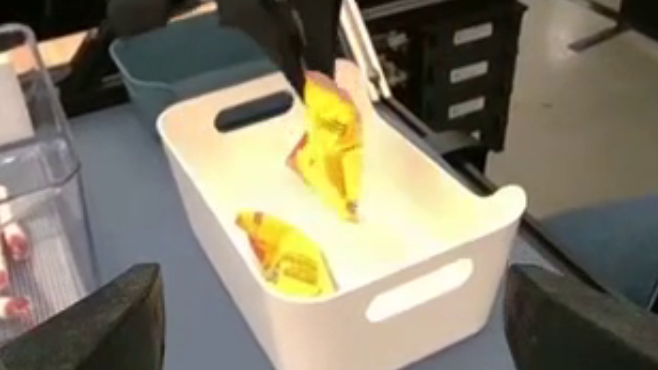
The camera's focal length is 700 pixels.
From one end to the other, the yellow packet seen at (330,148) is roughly 6.8 cm.
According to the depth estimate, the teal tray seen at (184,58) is 59.0 cm from the camera.
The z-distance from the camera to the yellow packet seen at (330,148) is 36.4 cm.
